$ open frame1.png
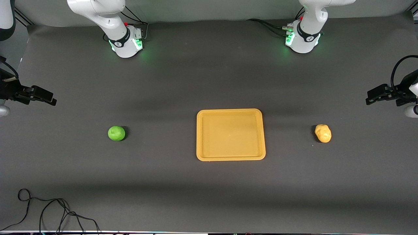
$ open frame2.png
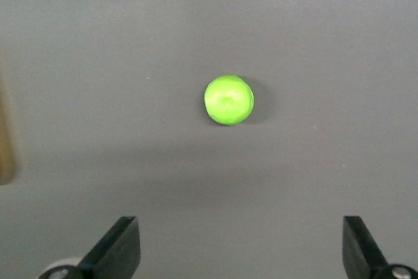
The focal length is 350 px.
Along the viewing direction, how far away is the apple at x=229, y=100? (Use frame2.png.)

520 mm or so.

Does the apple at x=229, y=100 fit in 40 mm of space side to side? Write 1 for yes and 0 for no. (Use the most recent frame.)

0

